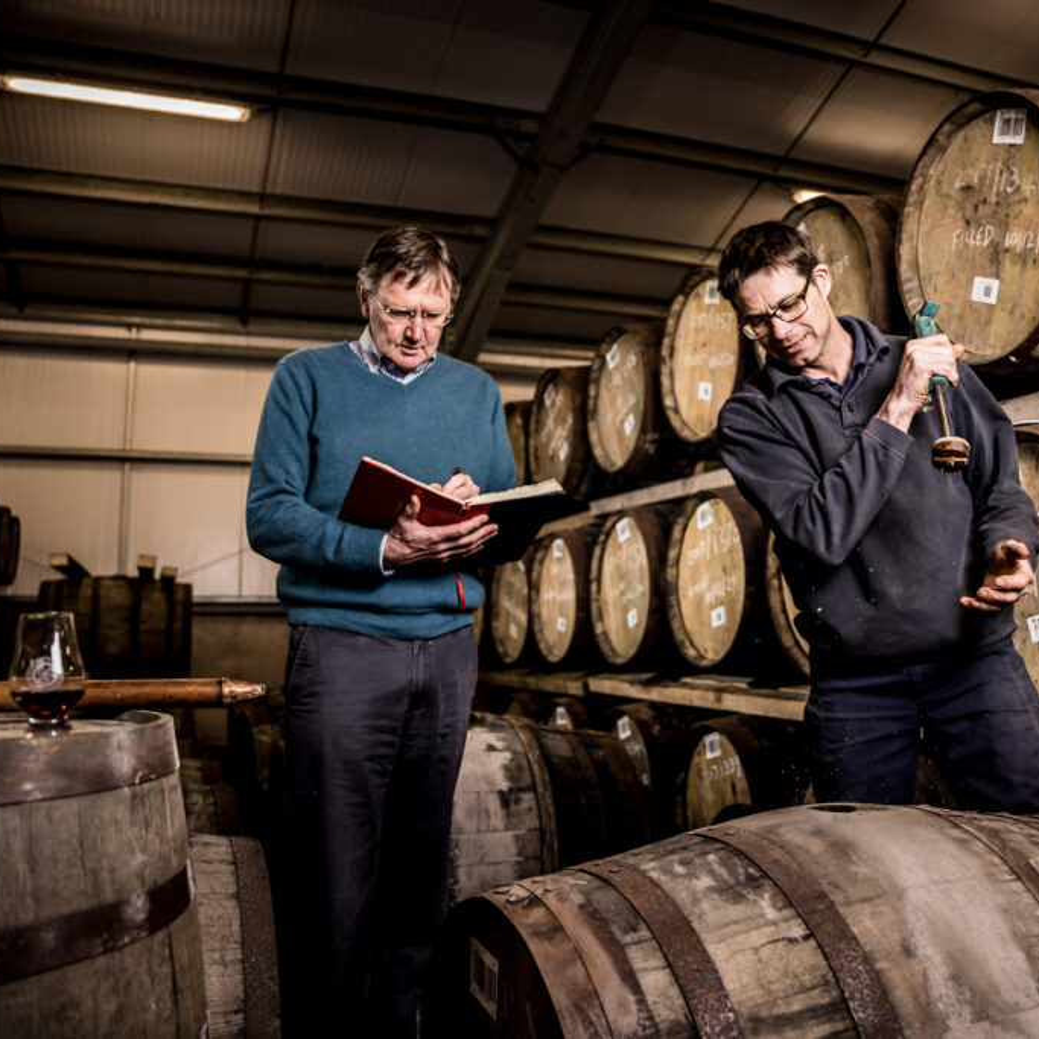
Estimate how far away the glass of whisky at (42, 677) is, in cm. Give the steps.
Edge pixels: (47, 611), (47, 729)
Actual size ≈ 18.2 cm
Apparent size = 729 - 611 = 118 px
Focal length ≈ 950 px
Depth = focal length · actual size / apparent size = 950 · 18.2 / 118 = 146.5 cm
